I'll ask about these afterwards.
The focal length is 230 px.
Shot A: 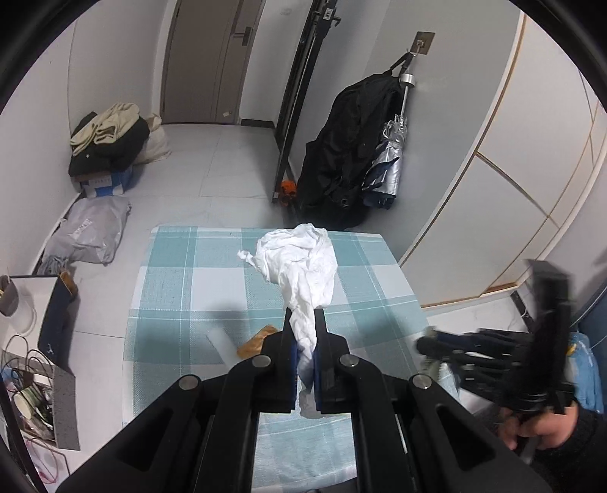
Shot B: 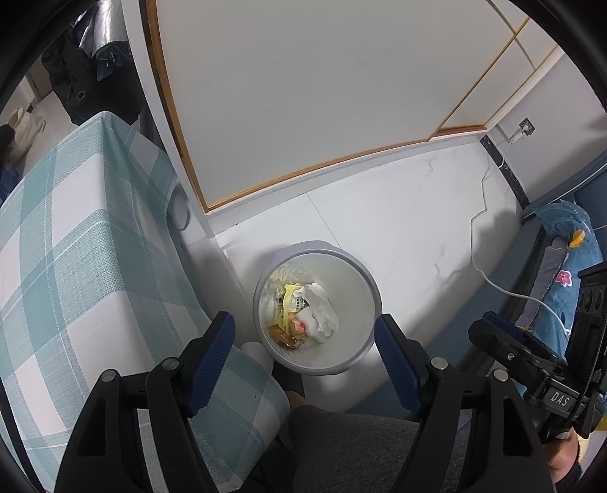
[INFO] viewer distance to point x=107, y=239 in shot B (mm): 115
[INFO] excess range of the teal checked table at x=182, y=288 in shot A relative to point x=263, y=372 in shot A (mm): 181
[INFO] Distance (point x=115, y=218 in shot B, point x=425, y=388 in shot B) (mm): 203
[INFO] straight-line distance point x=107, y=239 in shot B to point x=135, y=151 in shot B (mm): 141
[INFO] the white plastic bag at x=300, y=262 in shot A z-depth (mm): 121
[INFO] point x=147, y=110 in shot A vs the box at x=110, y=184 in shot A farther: point x=147, y=110 in shot A
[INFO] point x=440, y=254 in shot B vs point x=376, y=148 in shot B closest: point x=376, y=148 in shot B
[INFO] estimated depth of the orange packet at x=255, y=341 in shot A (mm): 226
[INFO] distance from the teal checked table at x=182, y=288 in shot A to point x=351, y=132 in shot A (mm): 387
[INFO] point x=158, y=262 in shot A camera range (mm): 261
